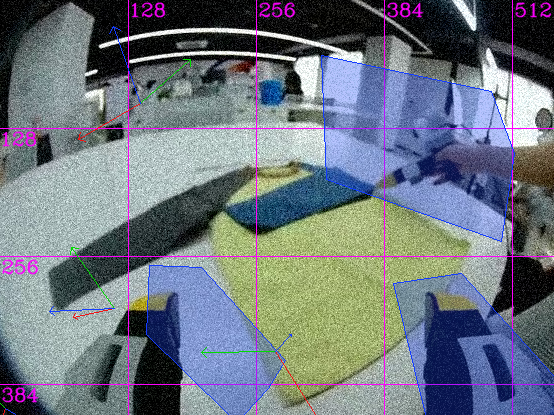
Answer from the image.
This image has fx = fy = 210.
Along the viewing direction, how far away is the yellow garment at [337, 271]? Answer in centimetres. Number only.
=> 23.9
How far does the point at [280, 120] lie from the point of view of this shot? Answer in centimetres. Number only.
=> 252.9
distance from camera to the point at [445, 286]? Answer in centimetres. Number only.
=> 20.3
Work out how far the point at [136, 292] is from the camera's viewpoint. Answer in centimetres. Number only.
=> 18.8
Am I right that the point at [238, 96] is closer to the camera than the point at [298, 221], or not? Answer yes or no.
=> no
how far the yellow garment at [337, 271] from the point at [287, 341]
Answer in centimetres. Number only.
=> 10.9
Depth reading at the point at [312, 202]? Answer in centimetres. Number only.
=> 36.6
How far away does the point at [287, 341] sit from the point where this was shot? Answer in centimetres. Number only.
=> 16.3
